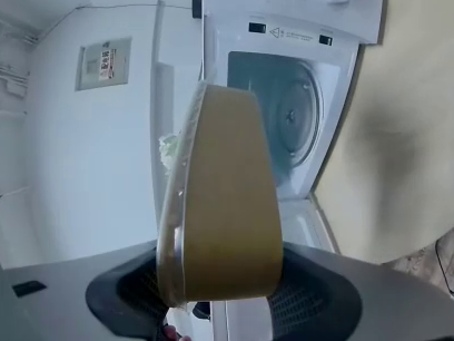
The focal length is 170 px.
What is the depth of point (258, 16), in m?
0.164
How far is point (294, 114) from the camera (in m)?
0.384
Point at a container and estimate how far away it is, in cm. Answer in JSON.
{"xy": [220, 204], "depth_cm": 7.9}
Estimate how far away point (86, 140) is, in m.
1.207
